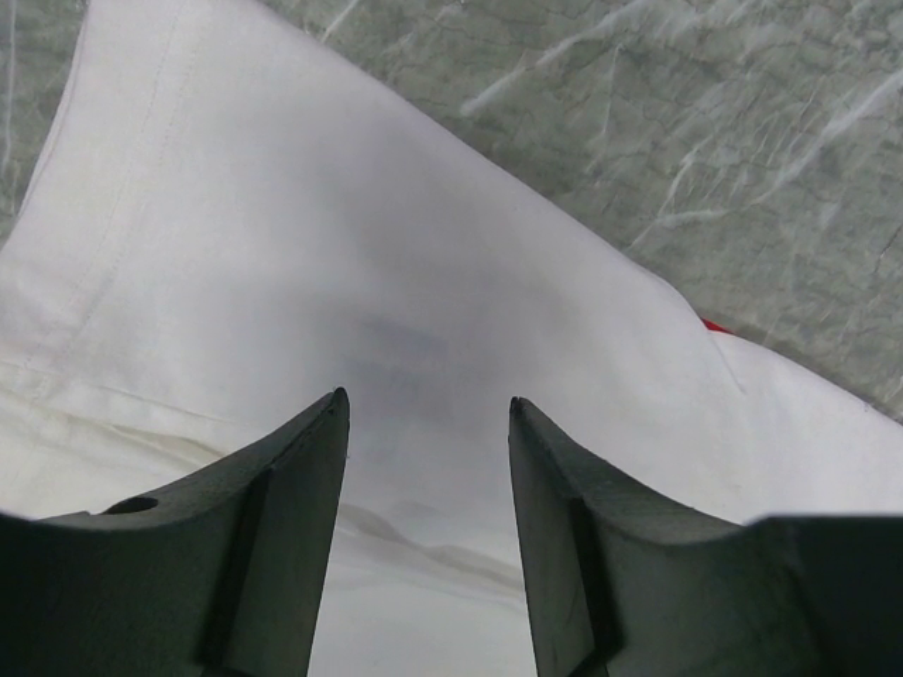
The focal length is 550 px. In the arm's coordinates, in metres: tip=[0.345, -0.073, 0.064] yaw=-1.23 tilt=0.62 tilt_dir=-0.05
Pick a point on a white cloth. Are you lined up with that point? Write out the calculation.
White cloth: pixel (249, 236)
Spot straight below the gripper: (395, 346)
Error right in the image ≈ -0.046 m
Error up in the image ≈ 0.040 m
Image right, in the arm's axes = (cos(yaw), sin(yaw)) = (cos(-1.23), sin(-1.23)) = (0.334, -0.942)
Image up, in the arm's axes = (-sin(yaw), cos(yaw)) = (0.942, 0.334)
Move = error right * image right + error up * image up = -0.046 * (0.334, -0.942) + 0.040 * (0.942, 0.334) = (0.022, 0.057) m
Goal = tip + move = (0.345, -0.073) + (0.022, 0.057) = (0.367, -0.016) m
Distance to move = sqrt(0.022^2 + 0.057^2) = 0.061 m
Lined up (within 0.02 m)? 0.061 >= 0.02, so no
